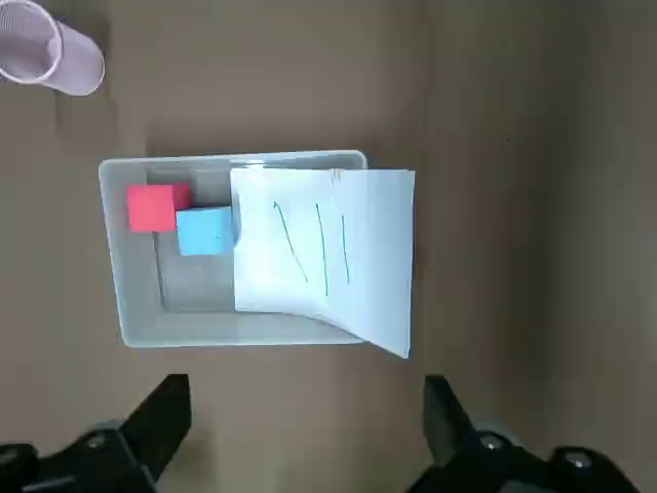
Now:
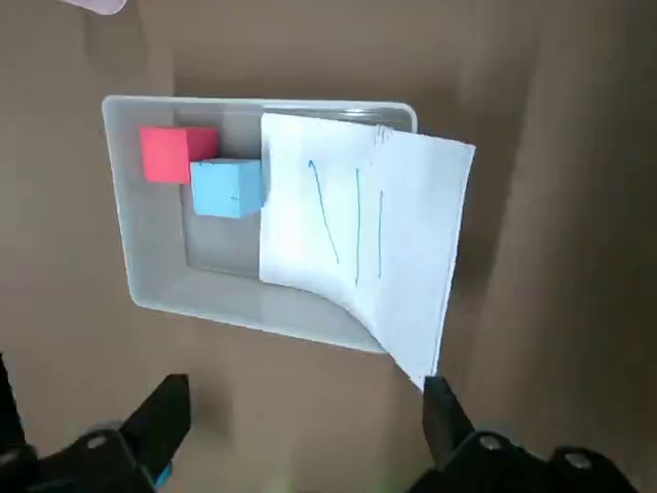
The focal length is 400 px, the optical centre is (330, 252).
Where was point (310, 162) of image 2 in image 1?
[275, 203]
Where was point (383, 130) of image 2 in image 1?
[338, 172]
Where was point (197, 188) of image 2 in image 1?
[183, 232]
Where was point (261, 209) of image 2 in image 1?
[233, 247]
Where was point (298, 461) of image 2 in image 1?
[283, 480]
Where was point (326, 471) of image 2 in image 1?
[312, 482]
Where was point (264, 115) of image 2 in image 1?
[232, 170]
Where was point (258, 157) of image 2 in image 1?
[229, 204]
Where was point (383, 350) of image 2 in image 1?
[361, 340]
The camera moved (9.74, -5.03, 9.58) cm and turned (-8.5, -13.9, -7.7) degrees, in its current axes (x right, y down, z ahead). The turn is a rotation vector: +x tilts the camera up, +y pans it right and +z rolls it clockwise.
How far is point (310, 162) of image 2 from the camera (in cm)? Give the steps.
In image 1: (275, 203)
Lens distortion: small
Without the rotation = (275, 203) rotated by (8.5, 13.9, 7.7) degrees = (384, 141)
Disparity in x = 384 − 310 = 74 px
Pixels from centre = 384 − 330 = 54 px
Depth = (focal length × move right − pixels from centre × move ahead) ÷ disparity = (400 × 9.74 − 54 × 9.58) ÷ 74 = (3896 − 517.32) ÷ 74 = 3378.68 ÷ 74 = 45.7 cm
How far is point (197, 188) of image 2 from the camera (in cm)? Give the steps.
In image 1: (183, 232)
Lens distortion: small
Without the rotation = (183, 232) rotated by (8.5, 13.9, 7.7) degrees = (292, 162)
Disparity in x = 292 − 197 = 95 px
Pixels from centre = 292 − 330 = -38 px
Depth = (focal length × move right − pixels from centre × move ahead) ÷ disparity = (400 × 9.74 − (-38) × 9.58) ÷ 95 = (3896 − (-364.04)) ÷ 95 = 4260.04 ÷ 95 = 44.8 cm
